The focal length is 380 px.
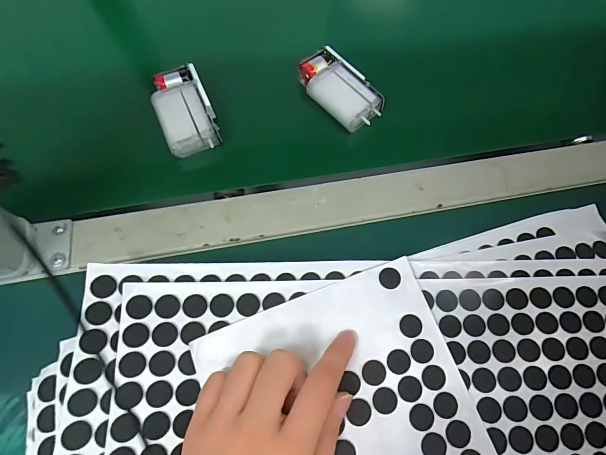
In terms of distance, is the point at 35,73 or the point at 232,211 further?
the point at 35,73

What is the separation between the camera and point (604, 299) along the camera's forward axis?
0.808 feet

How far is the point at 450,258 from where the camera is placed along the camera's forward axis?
0.265 meters

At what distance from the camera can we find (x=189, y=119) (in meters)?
0.313

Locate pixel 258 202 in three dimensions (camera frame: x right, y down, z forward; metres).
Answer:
(-0.033, -0.020, 0.304)

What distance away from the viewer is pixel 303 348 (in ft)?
0.791

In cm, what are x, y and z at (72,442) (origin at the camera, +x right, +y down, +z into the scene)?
(-12.8, 12.0, 22.6)

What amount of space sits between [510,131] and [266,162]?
1.765 feet

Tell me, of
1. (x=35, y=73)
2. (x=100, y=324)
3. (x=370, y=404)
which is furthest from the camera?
(x=35, y=73)

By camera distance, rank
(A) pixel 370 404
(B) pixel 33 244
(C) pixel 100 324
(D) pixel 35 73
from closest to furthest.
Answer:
(A) pixel 370 404
(C) pixel 100 324
(B) pixel 33 244
(D) pixel 35 73

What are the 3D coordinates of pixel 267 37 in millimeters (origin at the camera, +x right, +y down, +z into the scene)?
(-71, -403, 811)

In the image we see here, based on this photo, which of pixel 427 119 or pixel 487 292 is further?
pixel 427 119

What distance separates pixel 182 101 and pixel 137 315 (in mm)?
174

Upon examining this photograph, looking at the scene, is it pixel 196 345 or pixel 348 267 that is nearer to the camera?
pixel 196 345

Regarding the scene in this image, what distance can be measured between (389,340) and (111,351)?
170mm

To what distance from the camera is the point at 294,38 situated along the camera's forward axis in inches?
32.50

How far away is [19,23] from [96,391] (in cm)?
50.4

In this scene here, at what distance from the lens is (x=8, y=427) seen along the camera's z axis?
0.255 metres

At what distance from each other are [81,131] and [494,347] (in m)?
0.665

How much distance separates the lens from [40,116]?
0.576 m

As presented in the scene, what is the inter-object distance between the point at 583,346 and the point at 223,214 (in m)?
0.272

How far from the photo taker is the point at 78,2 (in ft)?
1.861

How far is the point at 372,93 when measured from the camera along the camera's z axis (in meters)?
0.323
